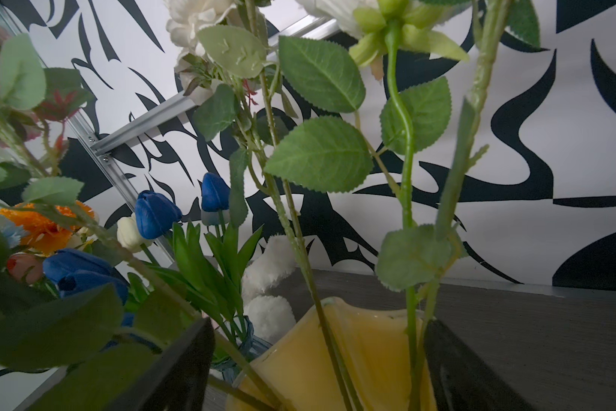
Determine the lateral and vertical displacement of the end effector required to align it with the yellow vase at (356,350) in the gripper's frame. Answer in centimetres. right by 1.8, down by 8.0
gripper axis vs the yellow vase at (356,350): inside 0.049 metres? no
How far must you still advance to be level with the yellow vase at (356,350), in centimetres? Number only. 4.4
